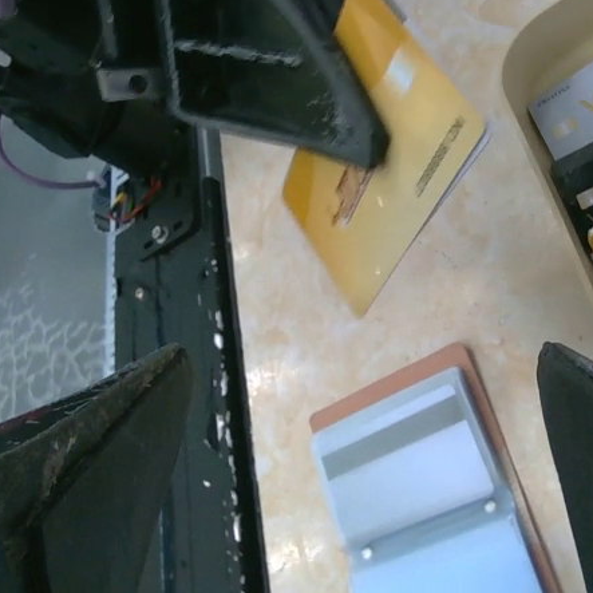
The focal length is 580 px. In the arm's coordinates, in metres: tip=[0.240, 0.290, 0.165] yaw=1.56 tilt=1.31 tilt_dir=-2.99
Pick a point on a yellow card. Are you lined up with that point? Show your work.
Yellow card: pixel (362, 210)
Where the gripper would land if it went straight down: (538, 429)
Gap right in the image ≈ 0.001 m
Gap up in the image ≈ 0.041 m
Image right, in the arm's axes = (cos(yaw), sin(yaw)) = (cos(1.56), sin(1.56)) = (0.011, 1.000)
Image up, in the arm's axes = (-sin(yaw), cos(yaw)) = (-1.000, 0.011)
Move = gap right × image right + gap up × image up = 0.001 × (0.011, 1.000) + 0.041 × (-1.000, 0.011) = (-0.041, 0.001) m
Target = tip + move = (0.240, 0.290) + (-0.041, 0.001) = (0.199, 0.291) m
Length of the move = √((-0.041)² + 0.001²) = 0.041 m
Lined up (within 0.02 m)? 0.041 ≥ 0.02, so no
